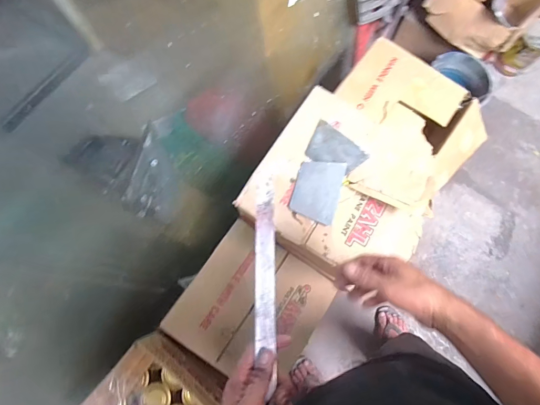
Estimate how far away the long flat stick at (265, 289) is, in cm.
47.5
